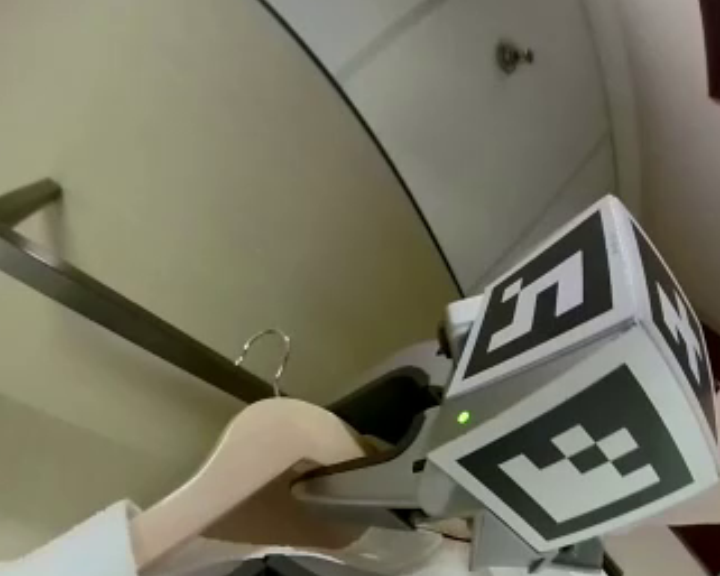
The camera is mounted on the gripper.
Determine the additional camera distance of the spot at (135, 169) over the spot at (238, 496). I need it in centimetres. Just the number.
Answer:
19.1
